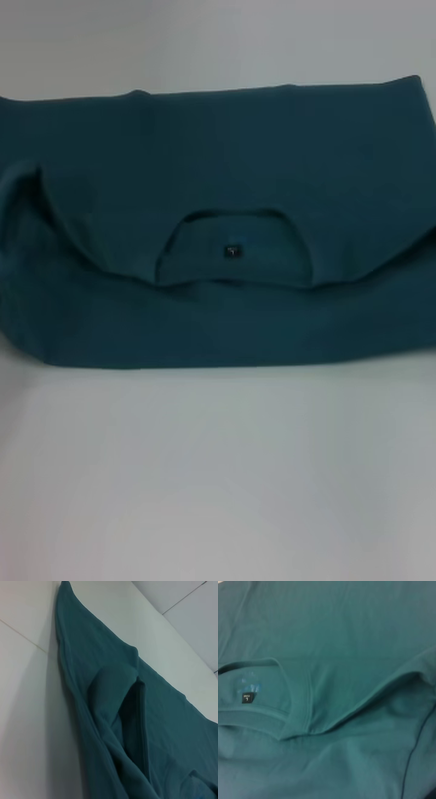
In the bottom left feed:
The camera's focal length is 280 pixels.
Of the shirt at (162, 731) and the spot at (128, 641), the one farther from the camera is the spot at (128, 641).
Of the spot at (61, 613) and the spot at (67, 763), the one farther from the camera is the spot at (61, 613).
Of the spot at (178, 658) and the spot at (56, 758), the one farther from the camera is the spot at (178, 658).
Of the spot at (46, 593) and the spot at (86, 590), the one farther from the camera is the spot at (86, 590).
